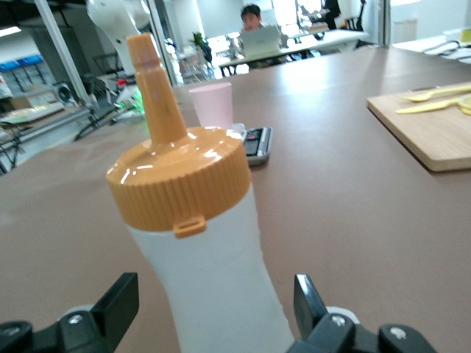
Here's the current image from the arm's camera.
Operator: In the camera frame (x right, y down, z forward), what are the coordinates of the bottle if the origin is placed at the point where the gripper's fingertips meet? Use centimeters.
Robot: (0.0, -3.9, -7.2)
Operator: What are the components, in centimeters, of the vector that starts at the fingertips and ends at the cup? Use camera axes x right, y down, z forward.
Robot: (-3.2, -18.5, 33.1)
